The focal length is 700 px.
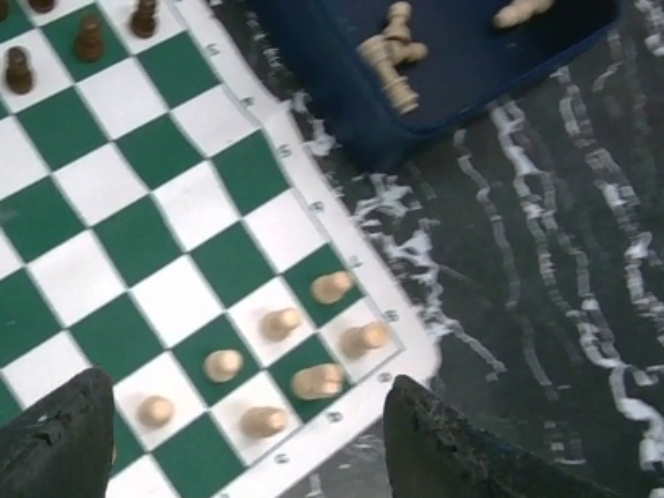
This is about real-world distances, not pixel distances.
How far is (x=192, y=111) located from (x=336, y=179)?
9.1 cm

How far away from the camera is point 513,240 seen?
448 millimetres

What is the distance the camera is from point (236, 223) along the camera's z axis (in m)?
0.38

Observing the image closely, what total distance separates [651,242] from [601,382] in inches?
4.20

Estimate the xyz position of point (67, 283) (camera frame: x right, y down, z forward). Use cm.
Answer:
(-13.3, 1.7, 34.0)

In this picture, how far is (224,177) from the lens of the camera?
0.39 m

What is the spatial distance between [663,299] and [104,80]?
1.231 feet

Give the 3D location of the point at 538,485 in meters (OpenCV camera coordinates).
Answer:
(0.025, 0.029, 0.088)

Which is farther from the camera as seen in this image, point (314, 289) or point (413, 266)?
point (413, 266)

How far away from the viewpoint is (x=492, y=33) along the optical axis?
48.3 cm

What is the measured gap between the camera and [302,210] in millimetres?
399

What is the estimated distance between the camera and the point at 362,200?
0.42m

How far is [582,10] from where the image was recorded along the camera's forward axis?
474 millimetres

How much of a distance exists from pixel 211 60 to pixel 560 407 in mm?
289

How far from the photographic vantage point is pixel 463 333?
0.42 meters

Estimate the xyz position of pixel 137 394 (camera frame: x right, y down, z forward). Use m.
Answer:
(-0.098, 0.073, 0.339)

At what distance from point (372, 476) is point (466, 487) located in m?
0.30

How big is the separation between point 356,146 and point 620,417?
233 millimetres

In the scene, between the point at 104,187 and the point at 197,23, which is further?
the point at 197,23

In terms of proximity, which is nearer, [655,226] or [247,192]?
[247,192]

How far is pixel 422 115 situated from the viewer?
17.49 inches

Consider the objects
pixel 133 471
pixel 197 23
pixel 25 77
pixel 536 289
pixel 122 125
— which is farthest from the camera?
pixel 536 289

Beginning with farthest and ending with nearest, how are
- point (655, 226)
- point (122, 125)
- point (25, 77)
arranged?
point (655, 226)
point (122, 125)
point (25, 77)
